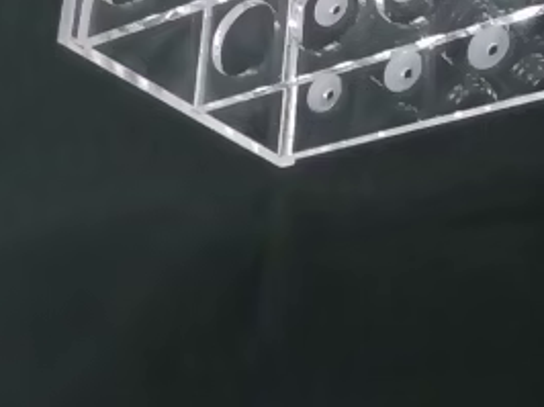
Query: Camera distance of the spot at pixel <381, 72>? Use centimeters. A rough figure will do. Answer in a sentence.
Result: I'd say 31 centimetres.
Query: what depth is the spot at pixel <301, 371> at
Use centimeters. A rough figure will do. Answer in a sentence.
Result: It's roughly 29 centimetres from the lens.
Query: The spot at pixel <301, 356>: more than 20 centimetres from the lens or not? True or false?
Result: True
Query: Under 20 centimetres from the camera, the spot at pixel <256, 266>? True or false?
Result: False
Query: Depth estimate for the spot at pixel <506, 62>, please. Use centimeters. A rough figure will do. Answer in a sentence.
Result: The depth is 28 centimetres.
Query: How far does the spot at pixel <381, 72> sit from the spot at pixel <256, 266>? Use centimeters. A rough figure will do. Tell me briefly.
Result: roughly 6 centimetres
